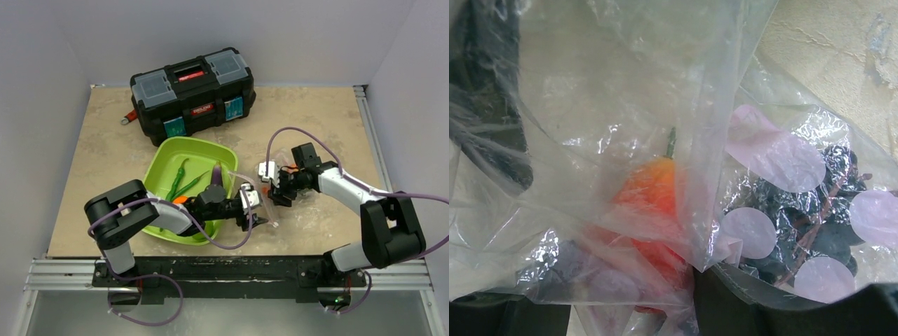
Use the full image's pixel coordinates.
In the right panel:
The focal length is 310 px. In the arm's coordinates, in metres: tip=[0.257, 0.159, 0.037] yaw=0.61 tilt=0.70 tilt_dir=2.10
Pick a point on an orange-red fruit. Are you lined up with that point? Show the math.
Orange-red fruit: pixel (652, 202)
Spot straight below the gripper: (634, 246)
Error right in the picture ≈ 0.008 m
Error up in the picture ≈ 0.022 m
Picture right, in the arm's axes = (cos(yaw), sin(yaw)) = (cos(0.61), sin(0.61)) = (0.820, 0.573)
Picture up, in the arm's axes = (-sin(yaw), cos(yaw)) = (-0.573, 0.820)
Move = error right × picture right + error up × picture up = 0.008 × (0.820, 0.573) + 0.022 × (-0.573, 0.820) = (-0.006, 0.023) m
Target = tip + move = (0.257, 0.159) + (-0.006, 0.023) = (0.251, 0.182) m
Length of the move = √((-0.006)² + 0.023²) = 0.024 m
Lined up (within 0.02 m)? 0.024 ≥ 0.02, so no
